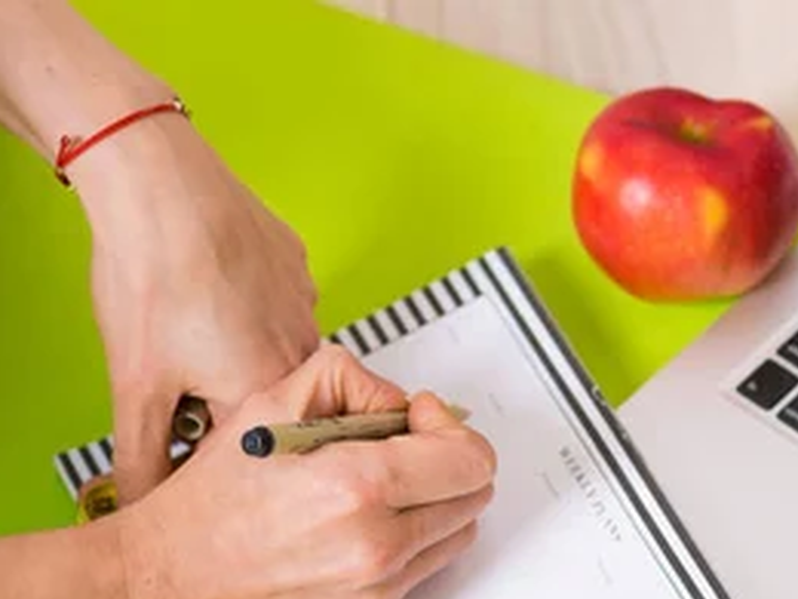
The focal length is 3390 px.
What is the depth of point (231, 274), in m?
1.125
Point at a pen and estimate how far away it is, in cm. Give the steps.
Location: (329, 431)
Edges: (240, 443), (468, 410)
Apparent span = √((468 − 240)² + (443 − 410)²) = 230 px
Actual span ≈ 7.3 cm
Distance = focal length × actual span / apparent span = 3390 × 7.3 / 230 = 107.6 cm
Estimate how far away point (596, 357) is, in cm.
120.4
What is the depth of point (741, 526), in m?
1.142
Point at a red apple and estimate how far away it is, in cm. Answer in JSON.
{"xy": [685, 195], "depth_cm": 116.1}
